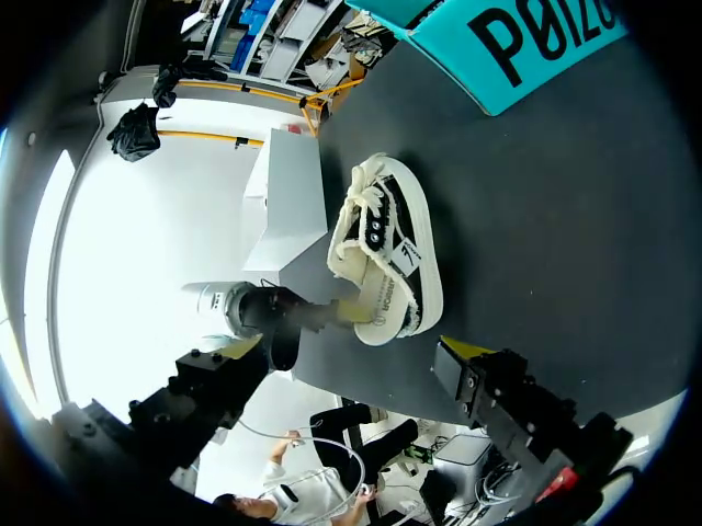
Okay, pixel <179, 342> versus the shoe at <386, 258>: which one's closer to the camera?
The shoe at <386, 258>
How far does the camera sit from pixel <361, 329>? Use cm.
About 27.8 centimetres
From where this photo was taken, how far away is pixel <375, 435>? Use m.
About 1.423 metres
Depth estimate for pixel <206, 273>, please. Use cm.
About 139.3 centimetres
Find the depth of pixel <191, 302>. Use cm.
About 33.3 centimetres
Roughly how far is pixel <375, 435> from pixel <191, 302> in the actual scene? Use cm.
About 175.2 centimetres
